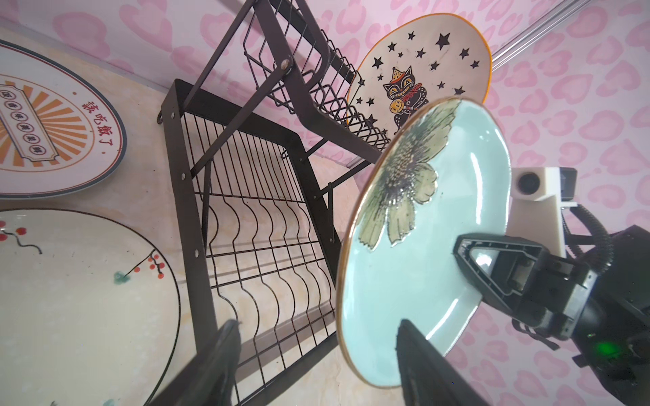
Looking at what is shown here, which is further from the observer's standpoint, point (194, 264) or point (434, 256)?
point (194, 264)

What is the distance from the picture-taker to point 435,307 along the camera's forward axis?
0.642ft

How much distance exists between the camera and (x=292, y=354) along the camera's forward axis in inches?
13.70

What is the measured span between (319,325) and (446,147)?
1.187 feet

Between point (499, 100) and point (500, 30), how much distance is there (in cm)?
17.5

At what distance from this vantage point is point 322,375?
0.374 metres

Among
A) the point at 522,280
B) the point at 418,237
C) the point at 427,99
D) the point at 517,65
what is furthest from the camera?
the point at 517,65

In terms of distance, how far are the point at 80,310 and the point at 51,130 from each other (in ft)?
0.619

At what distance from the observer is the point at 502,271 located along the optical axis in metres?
0.211

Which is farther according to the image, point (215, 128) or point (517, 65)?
point (517, 65)

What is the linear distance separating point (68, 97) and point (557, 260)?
546 mm

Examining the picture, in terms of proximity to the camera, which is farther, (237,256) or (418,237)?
(237,256)

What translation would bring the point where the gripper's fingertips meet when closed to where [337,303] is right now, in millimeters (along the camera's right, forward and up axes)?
(12, 29, -1)

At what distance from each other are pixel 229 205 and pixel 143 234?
0.124 m

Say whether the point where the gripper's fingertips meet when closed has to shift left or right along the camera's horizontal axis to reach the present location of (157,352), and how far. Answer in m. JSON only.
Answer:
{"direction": "left", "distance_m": 0.158}

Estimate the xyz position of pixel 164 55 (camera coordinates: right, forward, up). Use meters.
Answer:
(-0.255, 0.383, 0.233)

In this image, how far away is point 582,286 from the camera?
0.187 metres

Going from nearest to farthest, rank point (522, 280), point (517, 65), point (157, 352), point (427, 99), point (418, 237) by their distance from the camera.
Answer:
point (418, 237) → point (522, 280) → point (157, 352) → point (427, 99) → point (517, 65)

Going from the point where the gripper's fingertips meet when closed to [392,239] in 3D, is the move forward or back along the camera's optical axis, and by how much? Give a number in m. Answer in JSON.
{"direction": "forward", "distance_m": 0.058}

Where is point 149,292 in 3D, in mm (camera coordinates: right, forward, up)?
(-181, 247, -91)

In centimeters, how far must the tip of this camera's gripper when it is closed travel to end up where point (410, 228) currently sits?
10.3

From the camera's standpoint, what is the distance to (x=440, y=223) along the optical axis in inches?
7.22

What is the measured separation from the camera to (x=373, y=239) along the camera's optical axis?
13.9cm

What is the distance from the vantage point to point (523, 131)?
0.650 meters

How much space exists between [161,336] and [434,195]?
11.47 inches

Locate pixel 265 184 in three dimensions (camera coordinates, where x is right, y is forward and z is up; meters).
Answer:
(-0.105, 0.475, 0.036)

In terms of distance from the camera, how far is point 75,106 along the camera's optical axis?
0.908 ft
